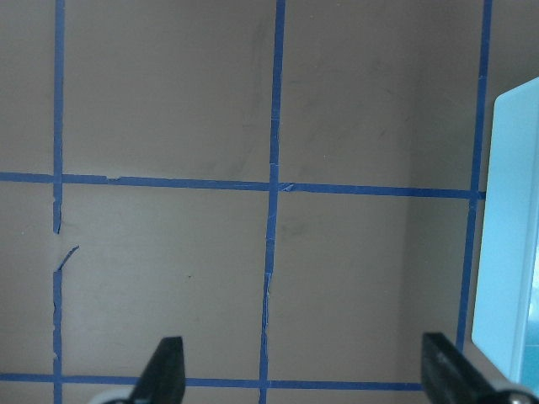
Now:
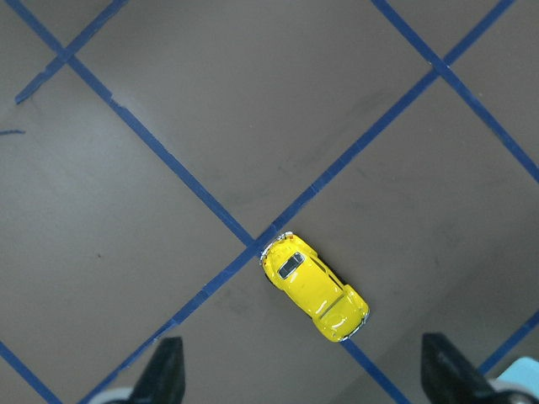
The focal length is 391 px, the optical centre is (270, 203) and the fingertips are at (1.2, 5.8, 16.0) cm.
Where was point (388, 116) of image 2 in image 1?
[278, 32]
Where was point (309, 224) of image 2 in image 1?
[292, 142]
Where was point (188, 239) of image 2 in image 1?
[230, 219]
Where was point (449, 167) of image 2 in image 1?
[343, 29]
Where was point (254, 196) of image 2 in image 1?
[245, 157]
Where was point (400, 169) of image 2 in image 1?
[315, 57]
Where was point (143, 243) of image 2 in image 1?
[207, 245]
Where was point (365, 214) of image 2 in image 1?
[319, 104]
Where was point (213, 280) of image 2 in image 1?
[268, 229]
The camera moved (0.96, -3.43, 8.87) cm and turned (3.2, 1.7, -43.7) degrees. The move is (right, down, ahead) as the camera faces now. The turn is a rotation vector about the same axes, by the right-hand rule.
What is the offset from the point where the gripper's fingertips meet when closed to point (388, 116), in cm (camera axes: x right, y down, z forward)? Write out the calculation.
Match in image 1: (278, 32)
Lens distortion: small
With the camera's turn undone = (278, 32) rotated by (-3.2, -1.7, 43.7) degrees = (373, 103)
Disparity in x = 373 − 388 = -15 px
Pixels from centre = 373 − 270 = 103 px
Depth = (focal length × move right − pixels from centre × move ahead) ÷ disparity = (391 × 0.96 − 103 × 8.87) ÷ (-15) = (375.36 − 913.61) ÷ (-15) = -538.25 ÷ (-15) = 35.9 cm
Right of the camera = (x − centre x) × depth ÷ focal length = (388 − 270) × 35.9 ÷ 391 = 10.8 cm
Down from the camera = (y − centre y) × depth ÷ focal length = (116 − 203) × 35.9 ÷ 391 = -8.0 cm
Offset = (right, down, depth) − fingertips = (10.8, -8.0, 35.9) − (1.2, 5.8, 16.0) = (9.6, -13.8, 19.9) cm
Is that point where the fingertips would close? no
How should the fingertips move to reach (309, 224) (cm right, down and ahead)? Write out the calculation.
Match in image 1: (292, 142)
Lens distortion: small
With the camera's turn undone = (292, 142) rotated by (-3.2, -1.7, 43.7) degrees = (309, 190)
Disparity in y = 190 − 224 = -34 px
Pixels from centre = 190 − 203 = -13 px
Depth = (focal length × move down − pixels from centre × move ahead) ÷ disparity = (391 × (-3.43) − (-13) × 8.87) ÷ (-34) = (-1341.13 − (-115.31)) ÷ (-34) = -1225.82 ÷ (-34) = 36.1 cm
Right of the camera = (x − centre x) × depth ÷ focal length = (309 − 270) × 36.1 ÷ 391 = 3.6 cm
Down from the camera = (y − centre y) × depth ÷ focal length = (224 − 203) × 36.1 ÷ 391 = 1.9 cm
Offset = (right, down, depth) − fingertips = (3.6, 1.9, 36.1) − (1.2, 5.8, 16.0) = (2.4, -3.9, 20.1) cm
Is that point where the fingertips would close? no
